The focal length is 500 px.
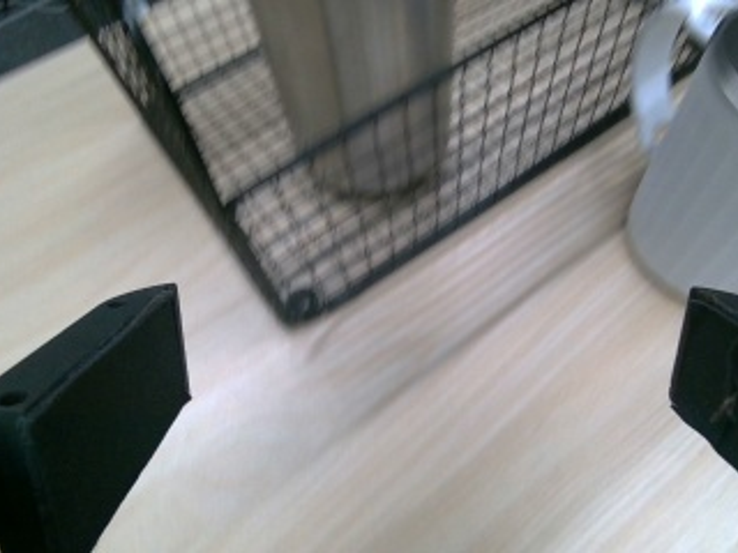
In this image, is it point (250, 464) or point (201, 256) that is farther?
point (201, 256)

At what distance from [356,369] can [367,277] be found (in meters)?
0.046

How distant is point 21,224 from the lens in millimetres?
303

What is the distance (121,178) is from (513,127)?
0.782ft

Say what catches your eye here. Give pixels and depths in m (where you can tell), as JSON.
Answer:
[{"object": "basket mesh", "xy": [241, 208]}, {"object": "tumbler", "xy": [356, 79], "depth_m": 0.207}]

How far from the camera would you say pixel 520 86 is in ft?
0.996

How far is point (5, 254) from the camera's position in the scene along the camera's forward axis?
29.2 cm

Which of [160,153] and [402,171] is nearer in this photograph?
[402,171]

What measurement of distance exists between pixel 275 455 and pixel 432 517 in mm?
71

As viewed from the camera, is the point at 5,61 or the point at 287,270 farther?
the point at 5,61

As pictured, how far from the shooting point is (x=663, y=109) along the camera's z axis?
8.99 inches

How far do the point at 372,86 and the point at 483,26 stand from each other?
0.585 ft

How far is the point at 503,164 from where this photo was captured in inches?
10.82

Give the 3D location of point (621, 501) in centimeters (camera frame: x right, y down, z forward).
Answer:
(9.8, 8.7, 18.9)

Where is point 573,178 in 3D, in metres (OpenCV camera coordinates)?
(0.111, -0.053, 0.267)

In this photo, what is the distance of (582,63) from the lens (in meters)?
0.308

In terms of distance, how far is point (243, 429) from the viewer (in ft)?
0.734

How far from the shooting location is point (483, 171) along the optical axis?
27.5 cm
